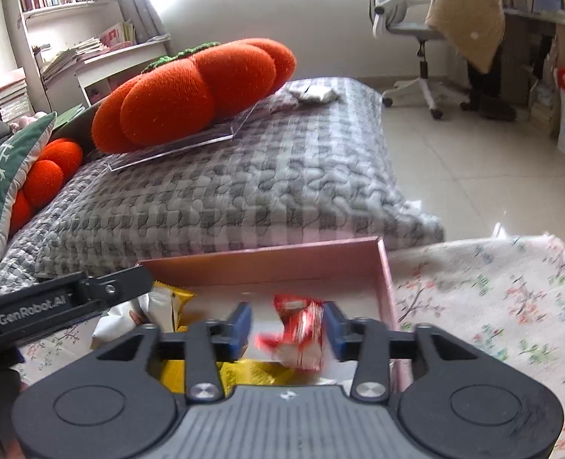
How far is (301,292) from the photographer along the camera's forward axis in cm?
25.5

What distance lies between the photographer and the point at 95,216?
339mm

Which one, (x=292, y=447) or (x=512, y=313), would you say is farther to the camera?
(x=512, y=313)

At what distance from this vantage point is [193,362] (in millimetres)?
68

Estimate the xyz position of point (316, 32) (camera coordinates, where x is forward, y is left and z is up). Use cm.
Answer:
(160.8, -23.1, 137.7)

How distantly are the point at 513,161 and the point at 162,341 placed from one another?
53.08 inches

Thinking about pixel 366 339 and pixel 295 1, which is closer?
pixel 366 339

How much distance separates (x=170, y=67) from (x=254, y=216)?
0.844ft

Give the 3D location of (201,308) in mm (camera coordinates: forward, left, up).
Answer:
(267, 81, -78)

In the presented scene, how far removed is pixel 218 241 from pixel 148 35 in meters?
2.11

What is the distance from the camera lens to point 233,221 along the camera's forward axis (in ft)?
0.93

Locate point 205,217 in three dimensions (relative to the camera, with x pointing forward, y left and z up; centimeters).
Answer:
(29.1, 8.2, 1.3)

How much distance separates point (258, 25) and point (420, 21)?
115.6 cm

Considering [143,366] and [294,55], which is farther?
[294,55]

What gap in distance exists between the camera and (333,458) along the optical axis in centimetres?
3.6

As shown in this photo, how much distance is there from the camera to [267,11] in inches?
59.26

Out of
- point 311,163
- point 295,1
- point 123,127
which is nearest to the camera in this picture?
point 311,163

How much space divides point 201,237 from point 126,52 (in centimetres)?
155.6

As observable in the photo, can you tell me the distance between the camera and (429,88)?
1370 millimetres

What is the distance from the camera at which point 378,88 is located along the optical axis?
179.1 centimetres

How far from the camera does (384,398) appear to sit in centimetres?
5.2

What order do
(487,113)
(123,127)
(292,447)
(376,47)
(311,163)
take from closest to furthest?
(292,447)
(311,163)
(123,127)
(487,113)
(376,47)

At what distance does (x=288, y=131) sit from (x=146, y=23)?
2014 millimetres
